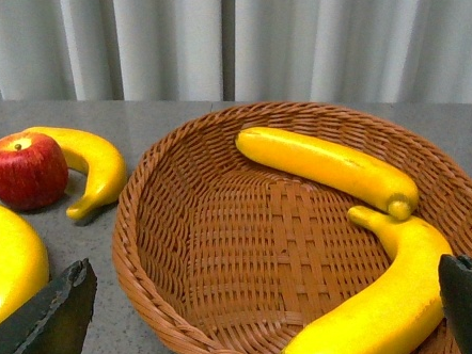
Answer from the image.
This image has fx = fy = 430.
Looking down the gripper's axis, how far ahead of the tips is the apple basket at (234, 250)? about 7.2 in
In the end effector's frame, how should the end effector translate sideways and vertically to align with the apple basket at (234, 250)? right: 0.1 in, then down: 5.8 in
